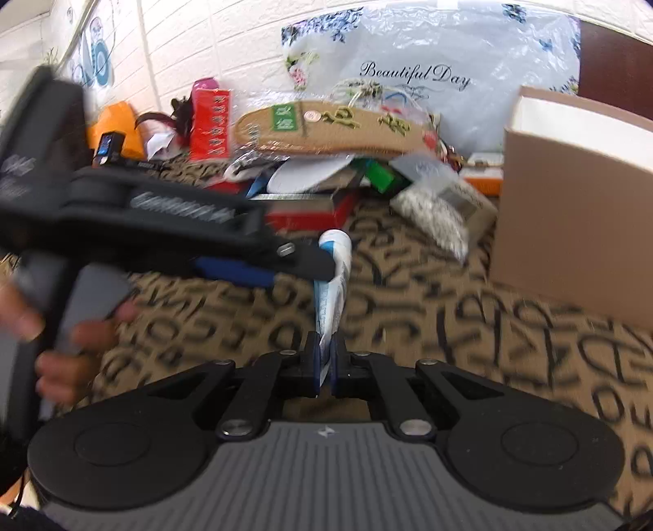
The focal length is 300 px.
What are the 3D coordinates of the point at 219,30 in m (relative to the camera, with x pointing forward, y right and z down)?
(0.488, -0.243, -0.526)

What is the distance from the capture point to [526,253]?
0.177 metres

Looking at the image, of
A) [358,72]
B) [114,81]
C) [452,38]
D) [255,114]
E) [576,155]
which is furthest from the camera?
[114,81]

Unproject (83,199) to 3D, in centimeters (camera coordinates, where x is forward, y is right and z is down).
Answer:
(7.6, -8.3, -2.3)

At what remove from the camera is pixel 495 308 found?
0.187 meters

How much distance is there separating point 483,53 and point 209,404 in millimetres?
454

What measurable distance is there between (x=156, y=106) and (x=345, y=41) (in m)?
0.702

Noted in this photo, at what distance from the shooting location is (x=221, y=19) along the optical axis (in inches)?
18.40

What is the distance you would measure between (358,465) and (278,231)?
0.936 ft

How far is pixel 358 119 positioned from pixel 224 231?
9.17 inches

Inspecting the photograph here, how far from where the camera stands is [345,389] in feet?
0.290

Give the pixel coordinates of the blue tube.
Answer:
(333, 281)

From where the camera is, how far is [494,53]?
0.919 ft

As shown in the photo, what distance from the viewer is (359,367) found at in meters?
0.094

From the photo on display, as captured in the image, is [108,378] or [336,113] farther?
[336,113]

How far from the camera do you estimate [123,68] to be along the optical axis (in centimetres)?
72.4

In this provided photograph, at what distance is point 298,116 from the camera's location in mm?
269

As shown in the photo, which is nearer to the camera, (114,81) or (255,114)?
(255,114)
